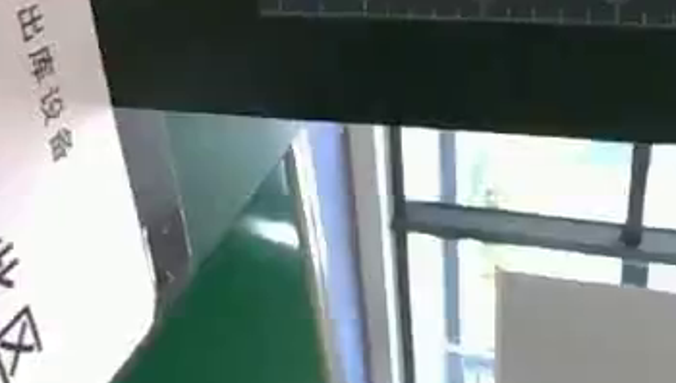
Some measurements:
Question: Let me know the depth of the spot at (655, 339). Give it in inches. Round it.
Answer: 73 in

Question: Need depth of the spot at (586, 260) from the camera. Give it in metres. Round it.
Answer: 2.08 m

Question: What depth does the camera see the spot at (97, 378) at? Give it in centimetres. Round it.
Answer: 42 cm

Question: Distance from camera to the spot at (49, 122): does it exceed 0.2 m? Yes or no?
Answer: Yes

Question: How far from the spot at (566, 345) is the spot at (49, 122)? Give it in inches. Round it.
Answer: 67 in

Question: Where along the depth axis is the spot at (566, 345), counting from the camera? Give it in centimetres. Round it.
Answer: 190 cm

